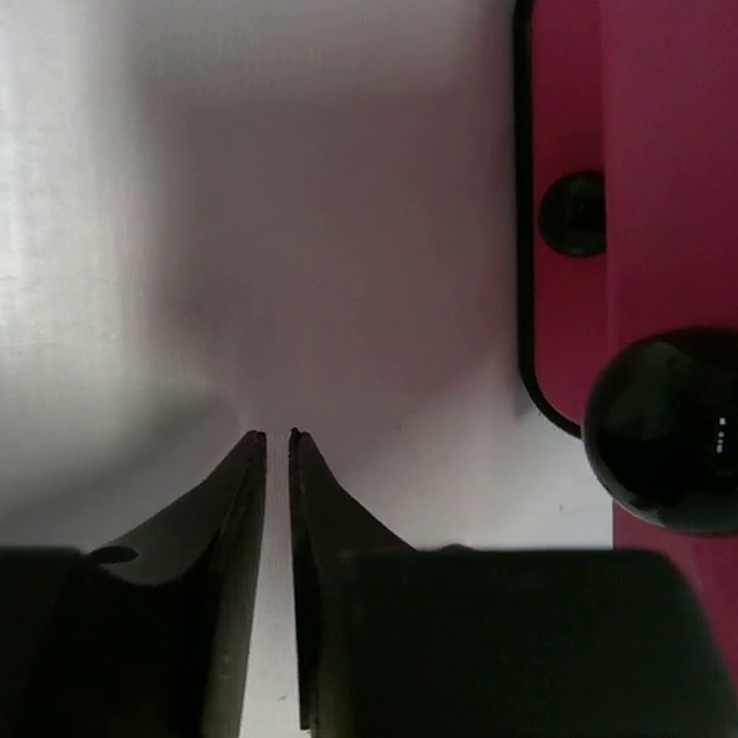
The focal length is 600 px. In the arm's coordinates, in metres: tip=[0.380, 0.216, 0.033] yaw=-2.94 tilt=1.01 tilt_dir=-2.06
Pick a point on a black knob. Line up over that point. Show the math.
Black knob: at (689, 415)
Going straight down, the gripper lands at: (232, 431)
Offset right in the image ~ -0.009 m, ignoring height (the point only appears right of the landing spot because of the viewpoint)
Offset up in the image ~ 0.025 m
Image right, in the arm's axes = (cos(yaw), sin(yaw)) = (cos(-2.94), sin(-2.94)) = (-0.980, -0.200)
Image up, in the arm's axes = (-sin(yaw), cos(yaw)) = (0.200, -0.980)
Move = offset right * image right + offset up * image up = -0.009 * (-0.980, -0.200) + 0.025 * (0.200, -0.980) = (0.014, -0.023) m
Target = tip + move = (0.380, 0.216) + (0.014, -0.023) = (0.394, 0.193) m
Distance to move = sqrt(0.014**2 + (-0.023)**2) = 0.027 m
Already lined up (within 0.02 m)? 0.027 >= 0.02, so no
